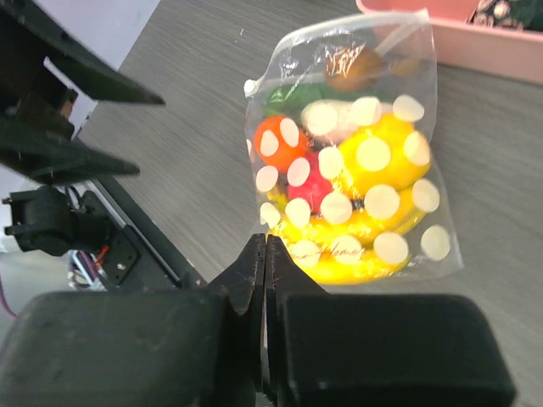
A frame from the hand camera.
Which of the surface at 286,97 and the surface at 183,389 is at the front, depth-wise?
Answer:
The surface at 183,389
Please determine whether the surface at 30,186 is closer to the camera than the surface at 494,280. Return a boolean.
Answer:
False
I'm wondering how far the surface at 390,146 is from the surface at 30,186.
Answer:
Approximately 30.2 inches
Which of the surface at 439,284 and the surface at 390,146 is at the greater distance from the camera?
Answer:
The surface at 439,284
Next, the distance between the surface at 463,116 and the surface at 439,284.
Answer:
Approximately 7.2 inches
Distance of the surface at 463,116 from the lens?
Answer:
Approximately 14.1 inches
